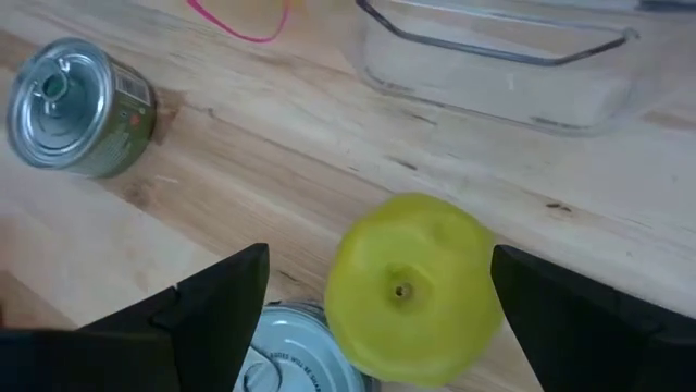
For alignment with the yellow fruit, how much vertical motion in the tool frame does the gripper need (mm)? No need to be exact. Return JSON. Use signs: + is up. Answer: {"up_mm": -22}
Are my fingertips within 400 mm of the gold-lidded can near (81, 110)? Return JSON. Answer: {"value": true}
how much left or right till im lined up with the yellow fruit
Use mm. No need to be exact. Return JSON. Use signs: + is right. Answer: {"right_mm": 12}
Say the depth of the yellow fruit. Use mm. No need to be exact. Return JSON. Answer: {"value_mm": 118}
